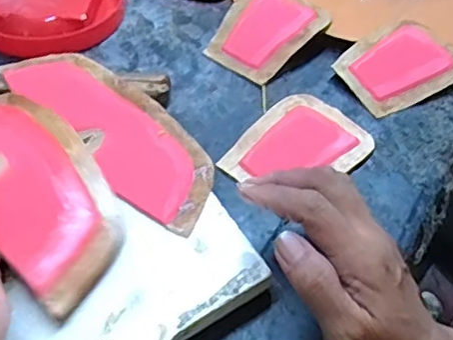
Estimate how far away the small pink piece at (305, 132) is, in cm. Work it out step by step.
Edge pixels: (218, 160), (375, 146)
True span ≈ 11.5 cm
Span in the image = √((375 - 218)² + (160 - 146)²) = 158 px
Focal length ≈ 600 px
Depth = focal length × true span / span in the image = 600 × 11.5 / 158 = 43.7 cm
